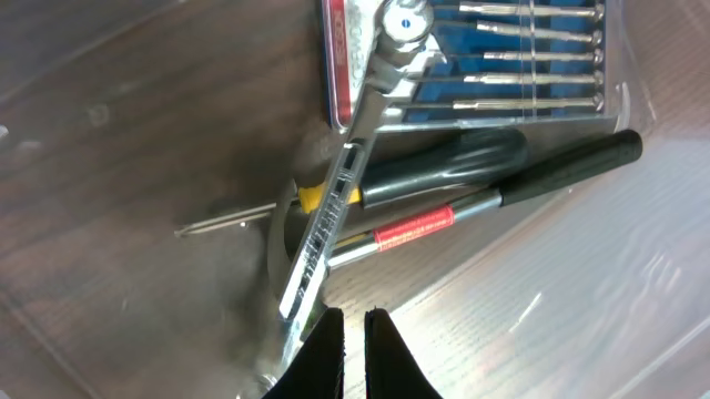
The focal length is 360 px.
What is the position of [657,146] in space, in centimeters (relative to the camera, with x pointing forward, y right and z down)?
(19.4, 16.3, -2.9)

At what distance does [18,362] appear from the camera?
0.456ft

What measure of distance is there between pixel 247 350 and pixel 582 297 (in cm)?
17.5

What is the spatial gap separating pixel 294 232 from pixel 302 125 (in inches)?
1.76

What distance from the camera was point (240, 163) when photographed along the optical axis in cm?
14.7

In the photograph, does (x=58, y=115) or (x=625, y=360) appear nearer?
(x=58, y=115)

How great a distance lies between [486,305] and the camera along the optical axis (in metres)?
0.181

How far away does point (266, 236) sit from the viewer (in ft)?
0.502

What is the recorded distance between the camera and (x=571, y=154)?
0.172 meters

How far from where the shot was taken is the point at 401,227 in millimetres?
150

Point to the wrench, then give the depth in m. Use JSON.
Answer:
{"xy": [332, 211], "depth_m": 0.136}

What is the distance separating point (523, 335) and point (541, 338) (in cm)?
1.2

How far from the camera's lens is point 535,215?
0.182 metres

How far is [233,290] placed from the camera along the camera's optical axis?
6.02 inches

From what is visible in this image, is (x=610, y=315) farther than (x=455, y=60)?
Yes

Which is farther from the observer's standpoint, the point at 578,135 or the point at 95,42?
the point at 578,135

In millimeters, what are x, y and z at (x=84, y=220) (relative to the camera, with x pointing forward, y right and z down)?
(138, -105, 8)

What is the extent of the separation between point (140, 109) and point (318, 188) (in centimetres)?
7.5
